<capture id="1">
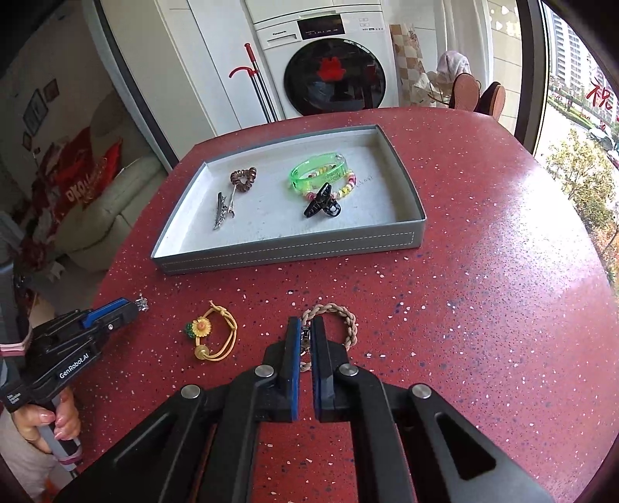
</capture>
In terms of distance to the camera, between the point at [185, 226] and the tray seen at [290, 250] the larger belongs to the point at [185, 226].
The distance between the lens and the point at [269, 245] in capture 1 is 0.210 m.
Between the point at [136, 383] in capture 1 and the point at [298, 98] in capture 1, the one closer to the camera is the point at [136, 383] in capture 1.
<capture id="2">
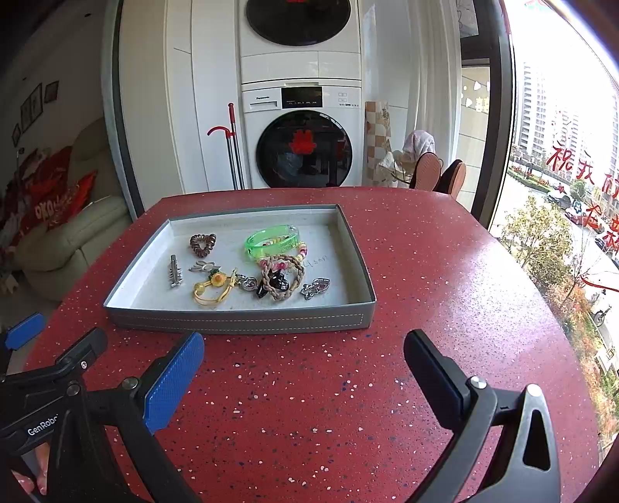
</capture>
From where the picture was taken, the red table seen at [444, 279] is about 0.268 m away.
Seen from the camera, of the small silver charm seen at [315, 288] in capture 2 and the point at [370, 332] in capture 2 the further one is the small silver charm seen at [315, 288] in capture 2.
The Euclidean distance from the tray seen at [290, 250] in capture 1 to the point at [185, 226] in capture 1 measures 0.184 m.
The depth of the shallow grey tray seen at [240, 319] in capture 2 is 0.202 m.
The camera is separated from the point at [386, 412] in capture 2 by 0.151 m.
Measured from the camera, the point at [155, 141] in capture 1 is 0.904 m away.
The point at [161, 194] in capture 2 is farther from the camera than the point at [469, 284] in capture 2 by 0.700 m.
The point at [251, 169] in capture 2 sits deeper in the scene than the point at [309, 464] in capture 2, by 1.069 m.
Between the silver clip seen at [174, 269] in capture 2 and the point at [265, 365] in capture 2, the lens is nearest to the point at [265, 365] in capture 2.
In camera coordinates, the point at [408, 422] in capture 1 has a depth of 0.054 m.
